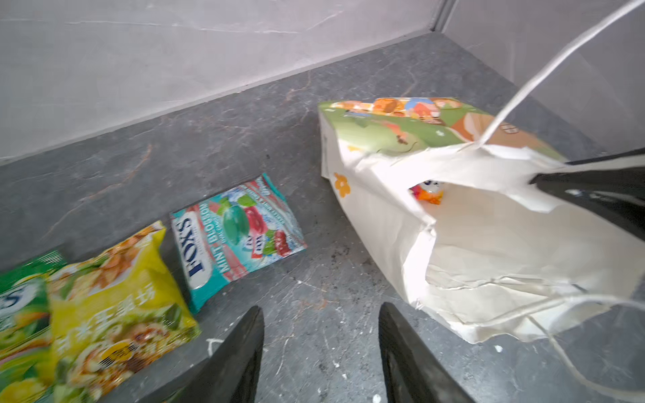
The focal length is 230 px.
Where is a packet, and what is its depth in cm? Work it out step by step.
Location: (238, 231)
Opposite edges: (210, 197), (247, 273)
Size in the image = √((247 − 210)² + (273 − 197)²) = 85 px
Physical size ≈ 11.2 cm
Depth = focal length × physical size ÷ size in the image = 230 × 11.2 ÷ 85 = 30.3 cm
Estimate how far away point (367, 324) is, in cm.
27.1
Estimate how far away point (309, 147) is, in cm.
40.2
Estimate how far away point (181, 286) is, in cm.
27.8
